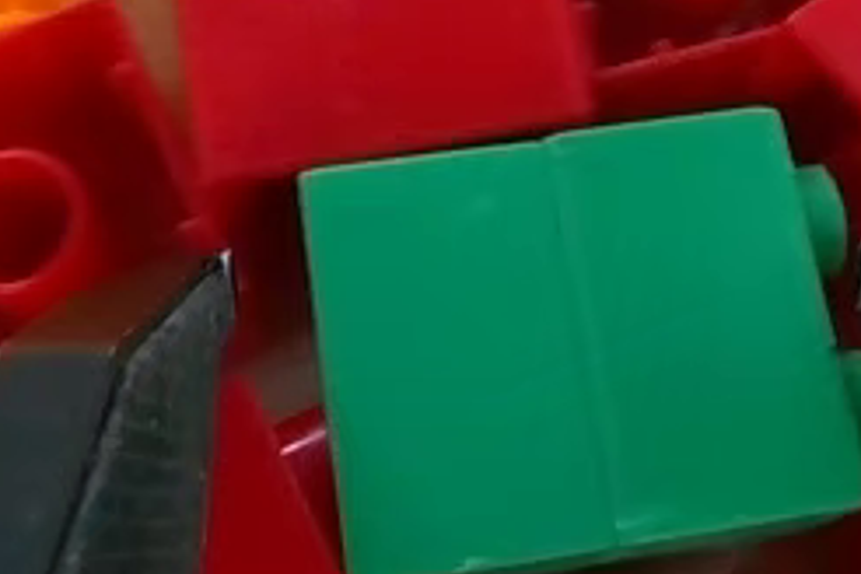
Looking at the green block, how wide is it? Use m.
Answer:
~0.036 m
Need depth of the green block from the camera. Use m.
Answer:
~0.096 m
